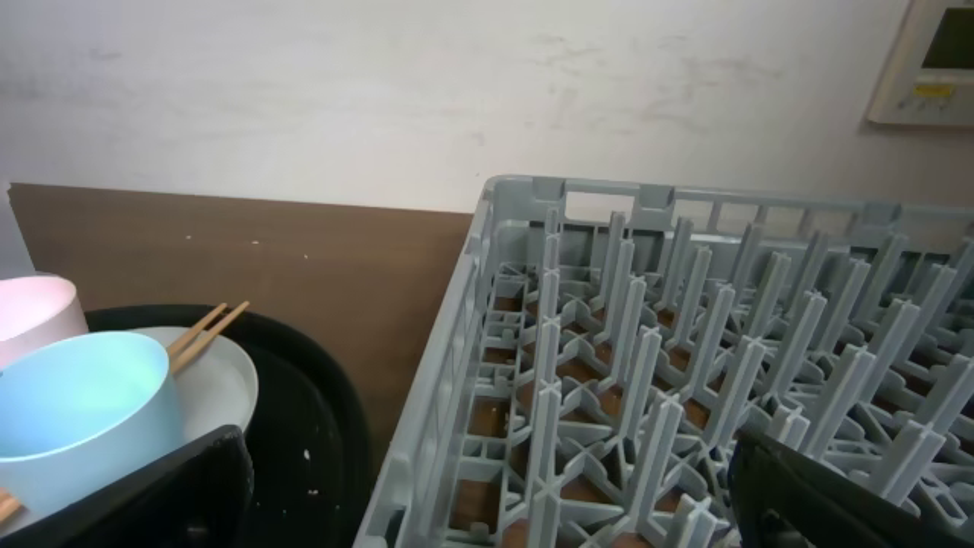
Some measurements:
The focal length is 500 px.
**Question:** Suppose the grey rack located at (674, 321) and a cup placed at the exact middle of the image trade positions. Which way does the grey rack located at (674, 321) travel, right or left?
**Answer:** Left.

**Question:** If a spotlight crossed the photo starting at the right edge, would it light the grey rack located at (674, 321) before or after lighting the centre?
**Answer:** Before.

